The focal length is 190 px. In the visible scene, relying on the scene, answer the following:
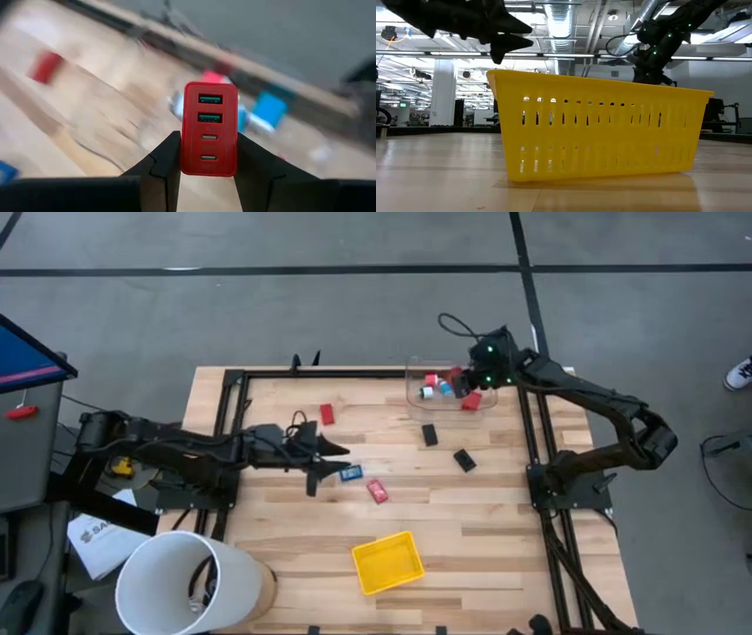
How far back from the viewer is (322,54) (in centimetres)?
25.4

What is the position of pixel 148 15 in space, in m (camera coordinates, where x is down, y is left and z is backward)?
(-0.167, 0.072, -0.348)

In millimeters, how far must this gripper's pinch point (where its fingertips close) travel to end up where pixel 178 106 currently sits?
146

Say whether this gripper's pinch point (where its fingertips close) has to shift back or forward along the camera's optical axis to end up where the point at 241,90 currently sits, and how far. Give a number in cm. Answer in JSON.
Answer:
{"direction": "forward", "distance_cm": 16.0}

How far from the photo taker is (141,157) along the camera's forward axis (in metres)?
0.277

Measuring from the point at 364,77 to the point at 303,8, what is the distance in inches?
5.39

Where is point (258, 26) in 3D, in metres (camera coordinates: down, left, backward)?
(-0.124, -0.110, -0.293)

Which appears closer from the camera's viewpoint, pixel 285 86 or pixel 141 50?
pixel 285 86

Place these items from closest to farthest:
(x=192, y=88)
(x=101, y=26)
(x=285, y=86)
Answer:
(x=192, y=88), (x=285, y=86), (x=101, y=26)

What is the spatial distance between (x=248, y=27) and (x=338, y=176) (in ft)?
0.755

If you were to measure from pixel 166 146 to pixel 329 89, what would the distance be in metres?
0.239

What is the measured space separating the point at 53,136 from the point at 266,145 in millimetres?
342

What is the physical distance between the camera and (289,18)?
287 mm

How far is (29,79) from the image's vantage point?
1.272ft

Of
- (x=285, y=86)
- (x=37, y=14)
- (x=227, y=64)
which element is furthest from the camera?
(x=37, y=14)

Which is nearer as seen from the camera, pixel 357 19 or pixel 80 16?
pixel 357 19

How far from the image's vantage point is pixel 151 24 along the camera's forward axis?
0.336m

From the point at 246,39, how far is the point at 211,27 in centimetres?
6.3

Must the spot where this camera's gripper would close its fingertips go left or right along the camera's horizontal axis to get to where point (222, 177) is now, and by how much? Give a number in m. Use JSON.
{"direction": "right", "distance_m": 0.033}

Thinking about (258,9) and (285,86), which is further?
(258,9)

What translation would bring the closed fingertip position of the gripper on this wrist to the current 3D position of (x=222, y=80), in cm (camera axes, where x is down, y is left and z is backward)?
(-5.4, -3.5, -14.0)

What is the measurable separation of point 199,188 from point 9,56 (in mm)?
503

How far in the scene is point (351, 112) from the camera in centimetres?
20.9

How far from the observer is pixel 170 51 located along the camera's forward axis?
31.7cm

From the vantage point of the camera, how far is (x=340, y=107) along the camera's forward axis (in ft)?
0.711

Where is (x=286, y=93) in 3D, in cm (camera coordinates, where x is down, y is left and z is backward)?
(-1.8, -12.4, -23.8)

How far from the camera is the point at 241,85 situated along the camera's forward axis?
265mm
